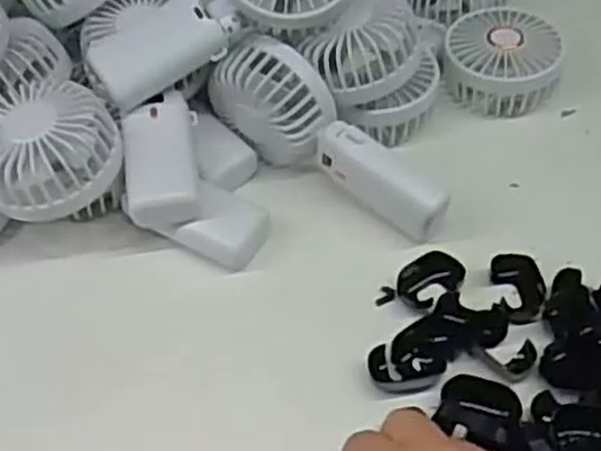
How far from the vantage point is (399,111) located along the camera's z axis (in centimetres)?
56.0

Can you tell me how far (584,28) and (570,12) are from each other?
0.064ft

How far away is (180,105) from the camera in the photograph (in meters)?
0.531

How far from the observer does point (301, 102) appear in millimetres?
528

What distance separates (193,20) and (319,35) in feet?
0.274

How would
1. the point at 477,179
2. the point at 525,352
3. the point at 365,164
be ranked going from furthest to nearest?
1. the point at 477,179
2. the point at 365,164
3. the point at 525,352

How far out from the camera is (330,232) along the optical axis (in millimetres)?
539

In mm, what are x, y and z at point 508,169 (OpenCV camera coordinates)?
(148, -40, 576)

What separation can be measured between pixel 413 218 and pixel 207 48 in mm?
168

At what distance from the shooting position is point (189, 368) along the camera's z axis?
0.487 metres

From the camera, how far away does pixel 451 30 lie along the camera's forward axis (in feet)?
2.037

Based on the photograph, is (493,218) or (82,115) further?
(493,218)

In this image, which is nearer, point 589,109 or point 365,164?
point 365,164

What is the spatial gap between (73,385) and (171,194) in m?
0.127

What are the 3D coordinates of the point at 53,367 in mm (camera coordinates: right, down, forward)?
(-147, 84, 483)

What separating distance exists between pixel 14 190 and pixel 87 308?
0.087 m

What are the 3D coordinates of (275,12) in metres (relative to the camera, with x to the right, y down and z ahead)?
(-0.015, -0.133, 0.510)

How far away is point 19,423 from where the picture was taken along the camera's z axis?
0.460 metres

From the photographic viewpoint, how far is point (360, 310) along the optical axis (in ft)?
1.640

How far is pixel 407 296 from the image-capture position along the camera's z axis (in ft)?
1.630

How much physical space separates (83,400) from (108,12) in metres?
0.262

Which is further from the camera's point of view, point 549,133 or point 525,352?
point 549,133

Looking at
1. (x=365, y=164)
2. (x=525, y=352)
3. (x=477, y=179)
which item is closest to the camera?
(x=525, y=352)
